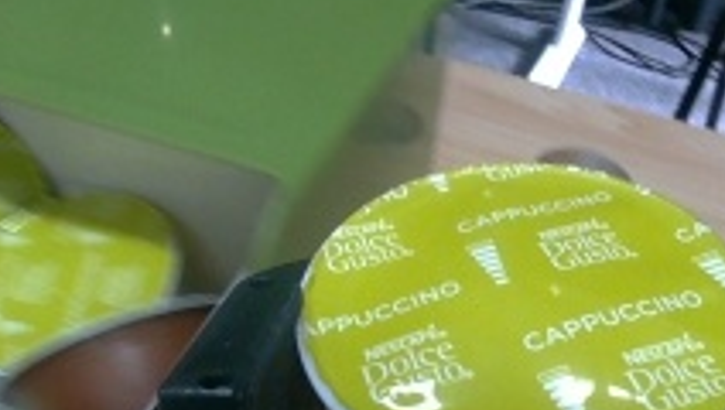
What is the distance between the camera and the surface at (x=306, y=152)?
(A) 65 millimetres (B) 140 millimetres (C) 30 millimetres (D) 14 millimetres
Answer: (B)
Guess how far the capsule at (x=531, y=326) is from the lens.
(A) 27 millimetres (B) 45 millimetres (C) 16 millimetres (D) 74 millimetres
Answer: (D)
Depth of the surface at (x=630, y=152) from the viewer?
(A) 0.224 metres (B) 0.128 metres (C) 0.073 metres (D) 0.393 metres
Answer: (D)
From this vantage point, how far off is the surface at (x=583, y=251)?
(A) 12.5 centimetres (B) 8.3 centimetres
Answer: (B)
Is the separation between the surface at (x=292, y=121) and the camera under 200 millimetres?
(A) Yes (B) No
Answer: (A)
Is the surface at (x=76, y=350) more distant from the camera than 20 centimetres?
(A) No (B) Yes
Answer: (A)
